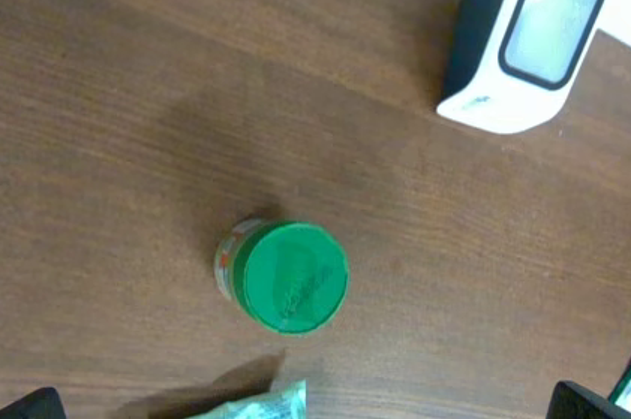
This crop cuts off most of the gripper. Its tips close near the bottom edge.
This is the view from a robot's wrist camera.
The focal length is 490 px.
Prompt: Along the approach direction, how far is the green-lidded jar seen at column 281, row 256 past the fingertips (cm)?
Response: 17.4 cm

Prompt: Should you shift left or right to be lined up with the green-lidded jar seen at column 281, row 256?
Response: left

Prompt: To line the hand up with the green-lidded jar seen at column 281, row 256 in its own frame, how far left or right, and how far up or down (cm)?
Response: 1.7 cm left, then 5.8 cm down

